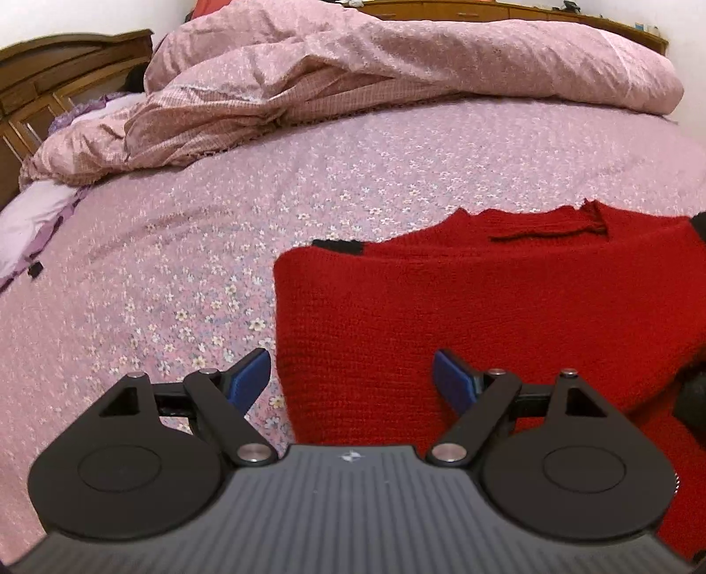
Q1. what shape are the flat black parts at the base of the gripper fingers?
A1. they're mostly rounded, like discs.

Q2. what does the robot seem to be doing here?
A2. it looks like it's folding or handling a piece of clothing.

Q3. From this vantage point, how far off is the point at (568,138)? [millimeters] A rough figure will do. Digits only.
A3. 394

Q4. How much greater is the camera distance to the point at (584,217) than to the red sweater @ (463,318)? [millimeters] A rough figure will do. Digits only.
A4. 74

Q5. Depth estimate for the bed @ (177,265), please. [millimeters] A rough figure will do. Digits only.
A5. 294

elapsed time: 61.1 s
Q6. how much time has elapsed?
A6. 61.1 s

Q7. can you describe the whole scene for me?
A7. a red knit garment with some black parts lies on a bed with a pink floral sheet, right in front of a dark gripper with blue pads. a pinkish blanket is bunched up across the far side of the bed. there's a wooden headboard on the left and a wooden piece of furniture at the back.

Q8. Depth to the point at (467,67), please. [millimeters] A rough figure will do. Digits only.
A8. 489

